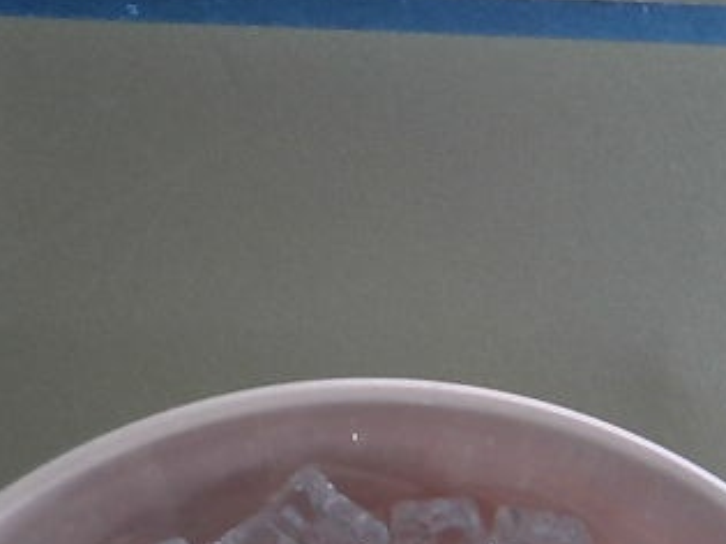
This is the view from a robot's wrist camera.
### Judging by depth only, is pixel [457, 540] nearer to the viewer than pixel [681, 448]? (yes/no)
yes

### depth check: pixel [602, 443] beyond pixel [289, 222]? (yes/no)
no

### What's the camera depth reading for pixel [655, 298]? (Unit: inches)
10.6 in

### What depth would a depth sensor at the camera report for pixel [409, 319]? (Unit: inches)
10.4 in

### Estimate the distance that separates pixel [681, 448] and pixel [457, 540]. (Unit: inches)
3.0 in

